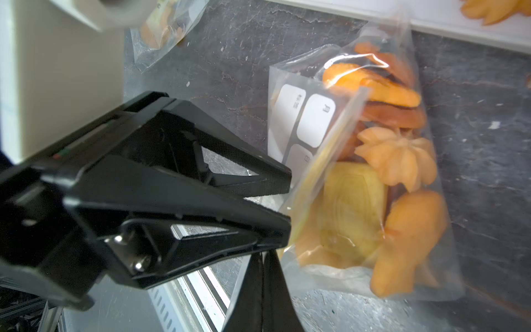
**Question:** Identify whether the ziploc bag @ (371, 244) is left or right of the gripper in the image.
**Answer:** Right

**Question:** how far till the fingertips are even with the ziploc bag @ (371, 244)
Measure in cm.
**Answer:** ~1.6 centimetres

